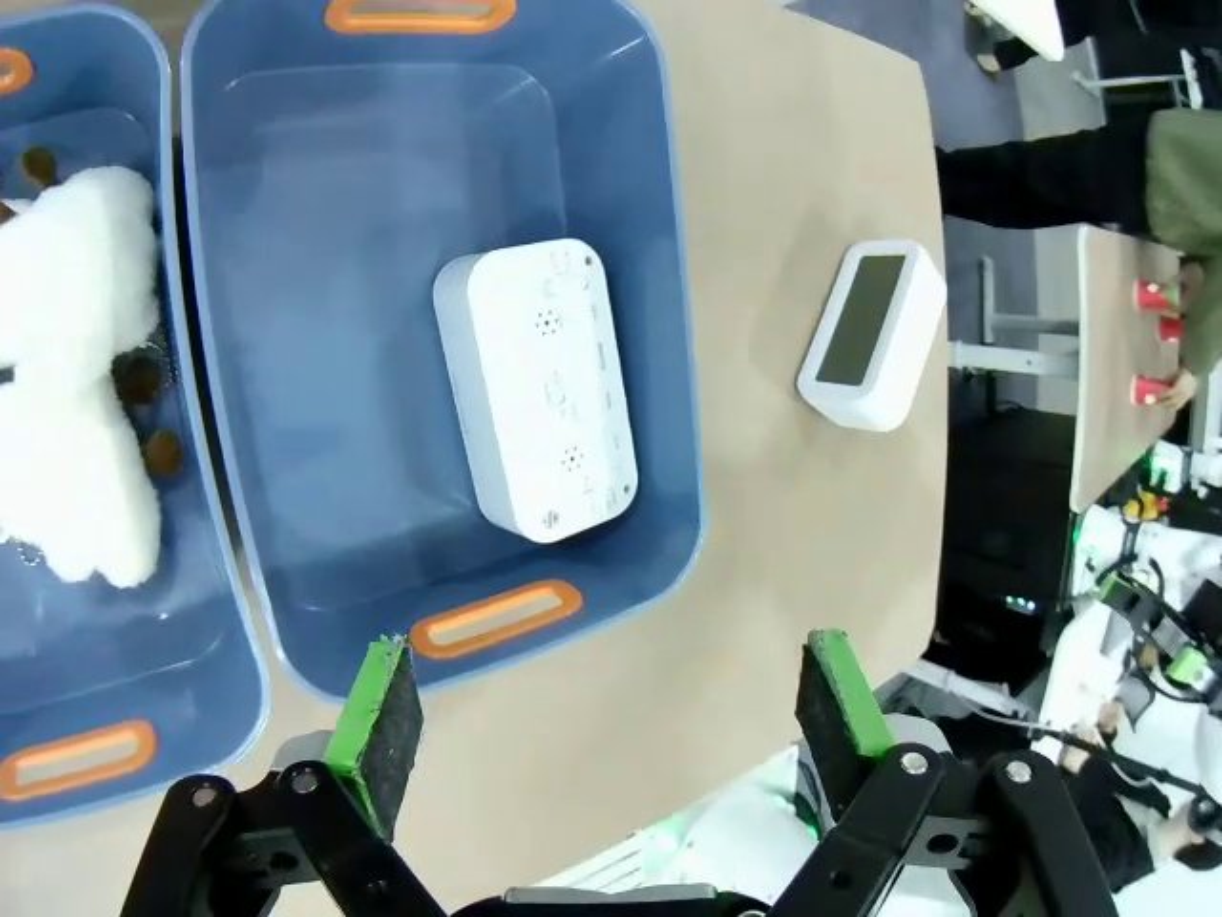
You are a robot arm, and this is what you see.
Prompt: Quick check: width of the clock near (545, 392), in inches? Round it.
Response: I'd estimate 3 inches.

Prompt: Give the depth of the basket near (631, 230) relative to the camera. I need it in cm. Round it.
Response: Roughly 32 centimeters from the viewpoint.

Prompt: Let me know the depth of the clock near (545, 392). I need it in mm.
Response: 311 millimeters from the camera.

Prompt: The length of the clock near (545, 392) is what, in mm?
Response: It's about 137 millimeters long.

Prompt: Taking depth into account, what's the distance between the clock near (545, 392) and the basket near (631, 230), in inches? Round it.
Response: Looks like 3 inches.

